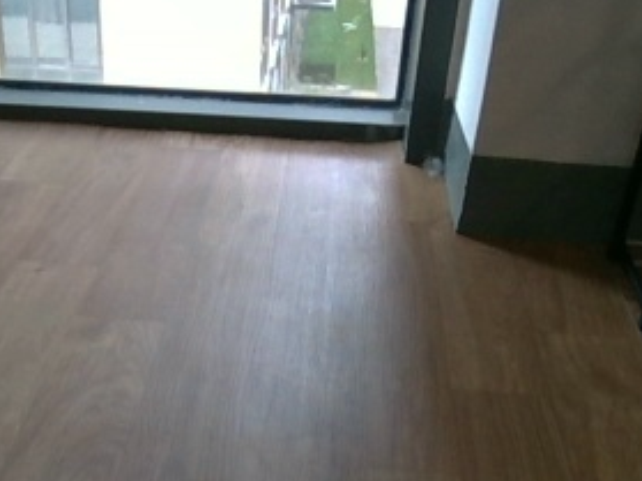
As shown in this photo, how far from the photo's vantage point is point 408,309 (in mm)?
1069

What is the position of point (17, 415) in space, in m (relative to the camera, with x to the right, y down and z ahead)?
(-0.292, 0.168, 0.850)

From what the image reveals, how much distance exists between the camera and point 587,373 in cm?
97.4

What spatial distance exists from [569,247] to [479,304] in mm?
212

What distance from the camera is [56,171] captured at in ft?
4.50

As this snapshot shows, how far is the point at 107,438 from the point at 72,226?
1.482ft

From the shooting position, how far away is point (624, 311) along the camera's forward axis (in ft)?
3.57

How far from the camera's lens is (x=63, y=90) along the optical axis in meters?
1.65

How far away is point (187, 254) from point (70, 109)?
0.54 meters

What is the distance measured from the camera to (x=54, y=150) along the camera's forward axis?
1.45 meters

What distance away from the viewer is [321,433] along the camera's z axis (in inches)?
33.88

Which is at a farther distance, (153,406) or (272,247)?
(272,247)

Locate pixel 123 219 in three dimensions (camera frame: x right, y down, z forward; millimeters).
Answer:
(-270, -27, 1242)

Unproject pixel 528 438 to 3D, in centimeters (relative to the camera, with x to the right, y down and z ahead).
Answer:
(19.4, 18.8, 87.5)

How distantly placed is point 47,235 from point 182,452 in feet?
1.57

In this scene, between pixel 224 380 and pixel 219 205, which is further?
pixel 219 205

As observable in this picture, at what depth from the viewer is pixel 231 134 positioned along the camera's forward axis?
5.074 feet

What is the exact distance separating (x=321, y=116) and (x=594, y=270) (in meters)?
0.58

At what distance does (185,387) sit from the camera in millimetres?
909

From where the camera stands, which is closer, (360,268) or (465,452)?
(465,452)

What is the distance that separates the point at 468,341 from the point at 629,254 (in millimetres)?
301
